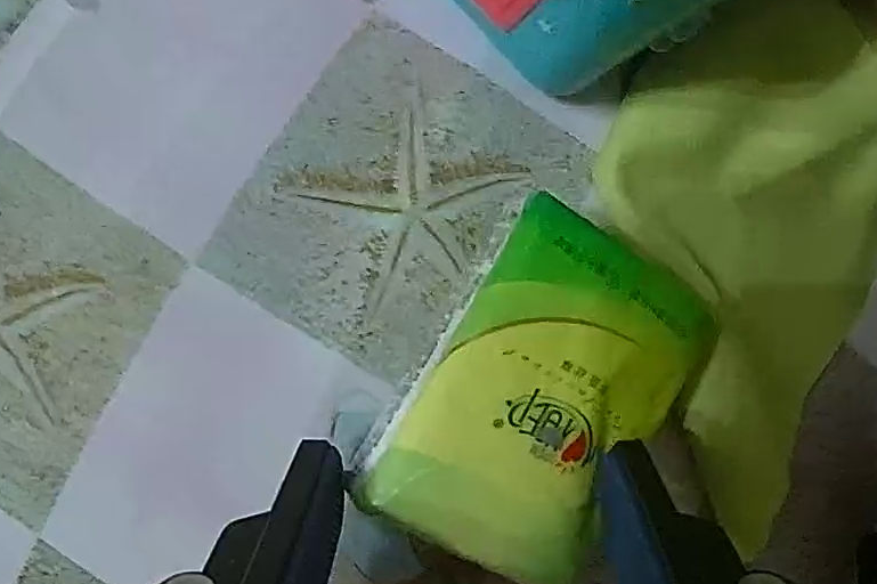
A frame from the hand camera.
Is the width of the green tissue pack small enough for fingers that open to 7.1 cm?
yes
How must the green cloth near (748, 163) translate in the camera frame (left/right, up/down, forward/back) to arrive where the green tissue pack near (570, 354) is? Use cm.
left: 4.8 cm, down: 3.9 cm and back: 3.4 cm
